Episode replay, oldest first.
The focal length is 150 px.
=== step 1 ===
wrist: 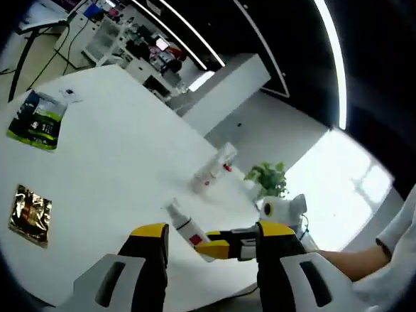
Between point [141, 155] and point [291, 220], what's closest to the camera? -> point [291, 220]
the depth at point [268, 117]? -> around 327 centimeters
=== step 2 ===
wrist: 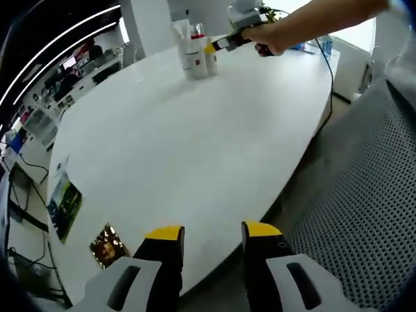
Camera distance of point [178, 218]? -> around 16 centimeters
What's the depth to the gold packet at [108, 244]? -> around 14 centimeters
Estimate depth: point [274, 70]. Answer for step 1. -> around 284 centimeters
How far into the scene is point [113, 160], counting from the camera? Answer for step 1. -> around 27 centimeters
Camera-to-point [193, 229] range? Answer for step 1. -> around 20 centimeters
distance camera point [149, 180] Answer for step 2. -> around 20 centimeters
